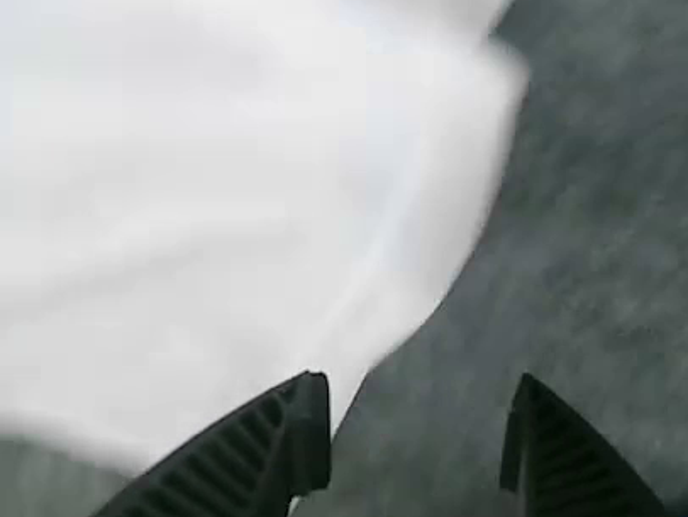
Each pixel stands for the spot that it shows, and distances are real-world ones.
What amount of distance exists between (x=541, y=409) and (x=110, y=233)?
112 millimetres

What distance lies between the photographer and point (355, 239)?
183 mm

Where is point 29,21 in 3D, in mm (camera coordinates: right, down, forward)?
(-67, -50, 168)

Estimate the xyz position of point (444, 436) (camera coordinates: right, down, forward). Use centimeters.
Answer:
(2.7, 4.7, 20.1)

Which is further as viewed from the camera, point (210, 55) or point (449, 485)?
point (449, 485)

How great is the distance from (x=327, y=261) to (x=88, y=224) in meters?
0.056

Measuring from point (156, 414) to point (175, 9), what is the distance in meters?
0.100

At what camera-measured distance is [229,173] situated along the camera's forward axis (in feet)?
0.584

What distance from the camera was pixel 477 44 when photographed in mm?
167

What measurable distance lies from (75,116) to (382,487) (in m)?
0.122

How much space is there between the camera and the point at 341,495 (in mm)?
208

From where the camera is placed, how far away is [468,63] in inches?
6.64

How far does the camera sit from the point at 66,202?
0.181m

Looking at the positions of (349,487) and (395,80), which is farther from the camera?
(349,487)

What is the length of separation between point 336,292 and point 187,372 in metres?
0.044

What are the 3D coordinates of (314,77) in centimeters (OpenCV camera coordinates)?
(-0.7, -4.0, 17.1)

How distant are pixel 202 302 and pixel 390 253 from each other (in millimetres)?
48

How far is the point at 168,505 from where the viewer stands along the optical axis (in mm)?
96

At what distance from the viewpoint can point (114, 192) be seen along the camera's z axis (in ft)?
0.590

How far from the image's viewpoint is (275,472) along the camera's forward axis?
10.7cm
